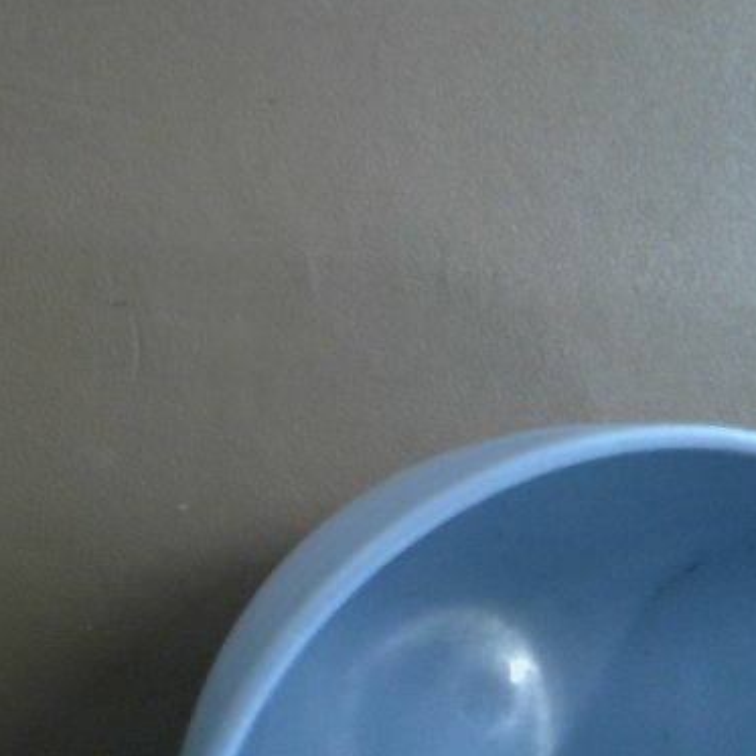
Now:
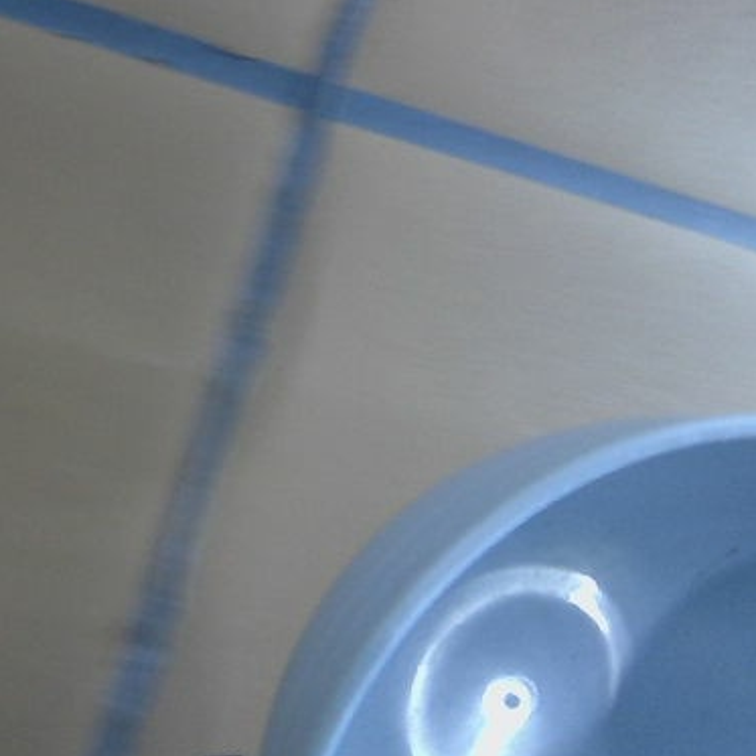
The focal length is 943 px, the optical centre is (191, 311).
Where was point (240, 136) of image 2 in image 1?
out of view
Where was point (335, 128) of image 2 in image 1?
out of view
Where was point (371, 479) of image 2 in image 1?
out of view
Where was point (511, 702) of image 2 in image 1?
out of view
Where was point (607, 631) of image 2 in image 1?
out of view
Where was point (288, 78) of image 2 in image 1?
out of view
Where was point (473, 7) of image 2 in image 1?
out of view
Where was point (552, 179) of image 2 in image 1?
out of view
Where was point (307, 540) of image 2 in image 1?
out of view
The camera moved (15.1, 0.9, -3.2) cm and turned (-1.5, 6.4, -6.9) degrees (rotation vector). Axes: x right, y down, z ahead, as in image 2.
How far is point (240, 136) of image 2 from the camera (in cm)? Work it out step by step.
Match in image 1: out of view, so can't triangulate
Estimated depth ≈ 24.7 cm
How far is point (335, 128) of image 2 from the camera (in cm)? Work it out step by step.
Match in image 1: out of view, so can't triangulate
Estimated depth ≈ 25.4 cm
